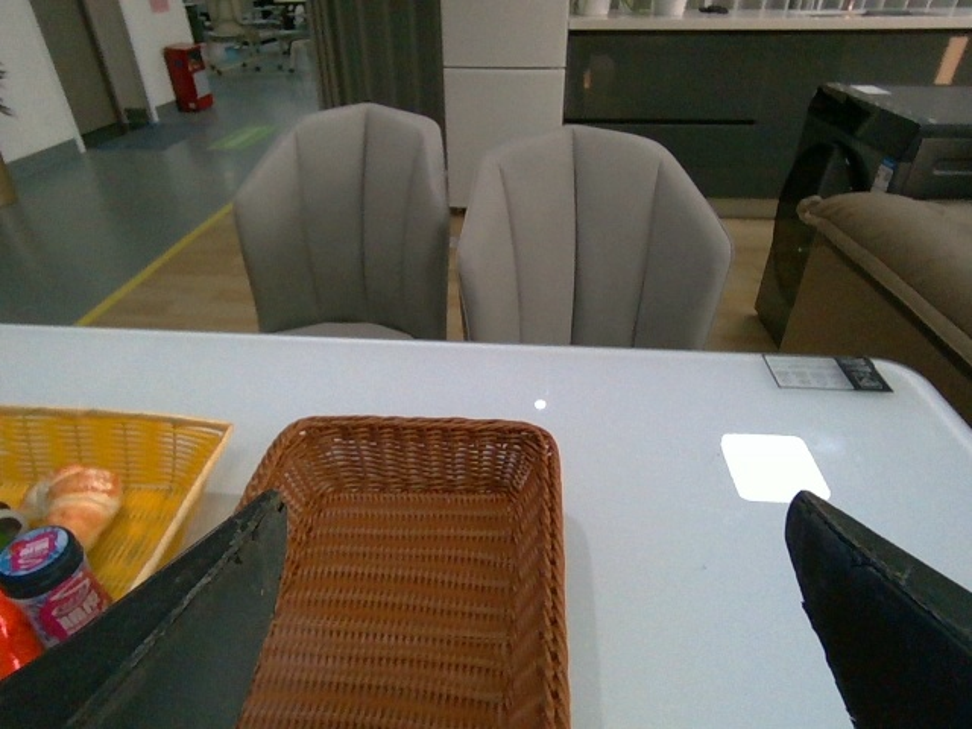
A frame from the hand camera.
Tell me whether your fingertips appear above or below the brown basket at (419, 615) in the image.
Above.

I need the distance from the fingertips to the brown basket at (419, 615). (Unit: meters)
Approximately 0.388m.

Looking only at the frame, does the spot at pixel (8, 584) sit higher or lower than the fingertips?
Lower.

